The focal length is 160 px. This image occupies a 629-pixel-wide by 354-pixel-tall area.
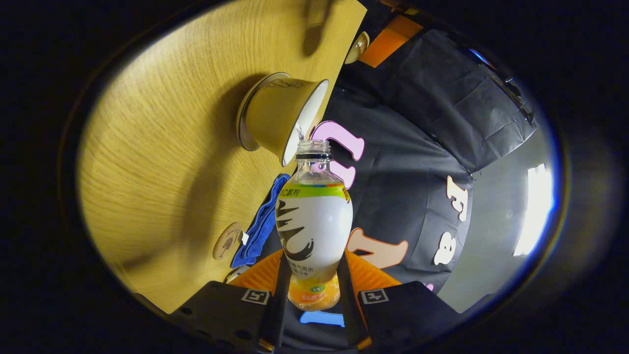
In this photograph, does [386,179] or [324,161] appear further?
[386,179]

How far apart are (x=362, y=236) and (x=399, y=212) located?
0.187 m

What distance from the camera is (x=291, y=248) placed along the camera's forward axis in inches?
3.84

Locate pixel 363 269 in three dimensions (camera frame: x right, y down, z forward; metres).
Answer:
(0.036, 0.074, 0.096)

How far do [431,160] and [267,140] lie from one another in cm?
93.3

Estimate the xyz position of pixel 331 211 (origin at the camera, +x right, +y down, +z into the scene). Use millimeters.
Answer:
(10, 21, 95)

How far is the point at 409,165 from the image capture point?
69.8 cm

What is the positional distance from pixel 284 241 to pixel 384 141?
2.477ft

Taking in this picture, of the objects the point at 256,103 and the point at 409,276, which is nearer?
the point at 256,103

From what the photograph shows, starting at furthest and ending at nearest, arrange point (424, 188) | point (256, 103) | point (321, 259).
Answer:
point (424, 188), point (321, 259), point (256, 103)

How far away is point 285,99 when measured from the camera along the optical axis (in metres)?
0.056

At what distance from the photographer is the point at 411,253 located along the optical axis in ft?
1.529

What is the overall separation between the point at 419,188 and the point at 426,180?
0.325 ft

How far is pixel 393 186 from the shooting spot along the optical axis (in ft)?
1.916

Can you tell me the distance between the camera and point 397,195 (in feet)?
1.846

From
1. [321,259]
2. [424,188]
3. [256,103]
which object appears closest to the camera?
[256,103]

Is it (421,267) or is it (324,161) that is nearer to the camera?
(324,161)

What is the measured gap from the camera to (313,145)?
0.107 metres

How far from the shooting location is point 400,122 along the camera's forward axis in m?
0.712

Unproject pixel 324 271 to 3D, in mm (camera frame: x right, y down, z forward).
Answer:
(7, 77, 100)

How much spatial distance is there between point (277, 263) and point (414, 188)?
67.9 centimetres

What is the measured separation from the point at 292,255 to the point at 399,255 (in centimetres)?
53.3

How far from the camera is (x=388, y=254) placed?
44.4cm
